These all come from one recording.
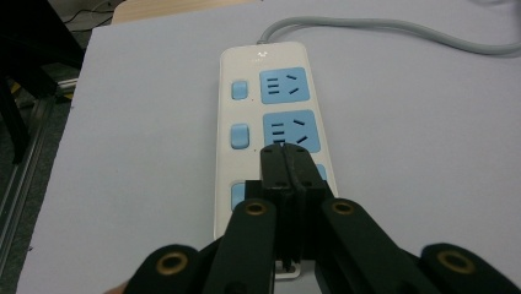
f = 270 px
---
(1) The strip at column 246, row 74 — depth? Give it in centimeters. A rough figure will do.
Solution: 20
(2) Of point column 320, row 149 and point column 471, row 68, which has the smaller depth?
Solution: point column 320, row 149
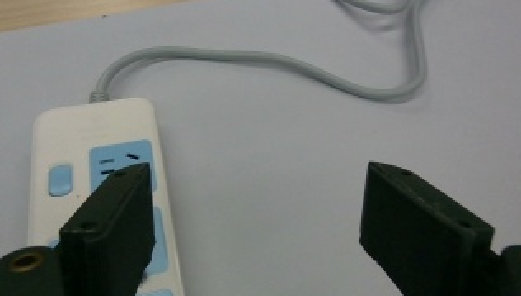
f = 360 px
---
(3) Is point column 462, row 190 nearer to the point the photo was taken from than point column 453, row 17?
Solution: yes
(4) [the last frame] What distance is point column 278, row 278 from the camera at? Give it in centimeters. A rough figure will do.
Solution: 20
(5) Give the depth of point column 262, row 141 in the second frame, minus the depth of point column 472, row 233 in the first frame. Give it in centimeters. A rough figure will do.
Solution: 9
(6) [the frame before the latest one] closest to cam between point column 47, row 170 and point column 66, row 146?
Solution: point column 66, row 146
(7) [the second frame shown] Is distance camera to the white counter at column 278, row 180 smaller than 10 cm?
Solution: no
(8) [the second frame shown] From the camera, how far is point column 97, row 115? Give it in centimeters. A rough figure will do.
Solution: 20
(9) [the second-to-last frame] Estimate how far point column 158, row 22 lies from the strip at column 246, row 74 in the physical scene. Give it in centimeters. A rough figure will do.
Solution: 17
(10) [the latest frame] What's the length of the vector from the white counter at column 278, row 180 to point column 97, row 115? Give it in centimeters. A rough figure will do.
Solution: 12
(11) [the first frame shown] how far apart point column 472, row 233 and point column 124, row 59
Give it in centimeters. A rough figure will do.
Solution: 32
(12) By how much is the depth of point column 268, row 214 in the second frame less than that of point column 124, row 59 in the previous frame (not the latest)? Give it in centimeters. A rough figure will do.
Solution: 5
